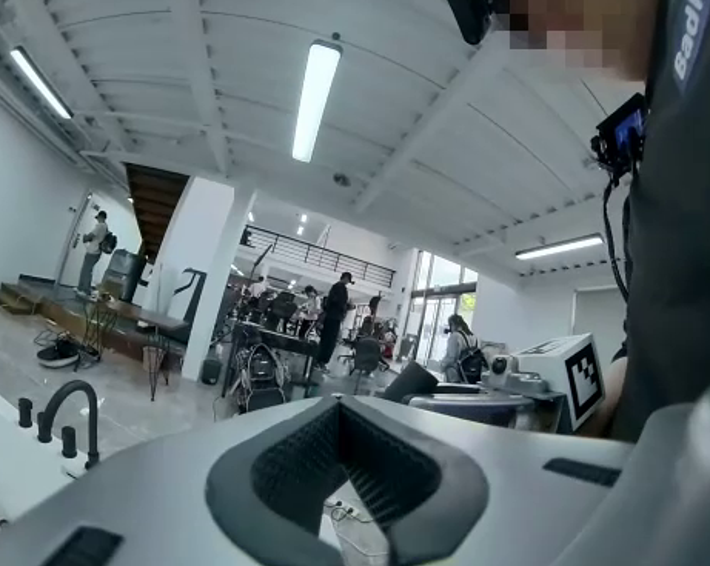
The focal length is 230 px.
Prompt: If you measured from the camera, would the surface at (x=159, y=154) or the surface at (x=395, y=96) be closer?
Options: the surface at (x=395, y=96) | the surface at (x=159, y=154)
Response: the surface at (x=395, y=96)

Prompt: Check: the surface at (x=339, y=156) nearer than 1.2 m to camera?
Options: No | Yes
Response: No

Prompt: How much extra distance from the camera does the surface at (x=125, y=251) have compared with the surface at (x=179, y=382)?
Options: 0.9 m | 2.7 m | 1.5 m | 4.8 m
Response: 0.9 m

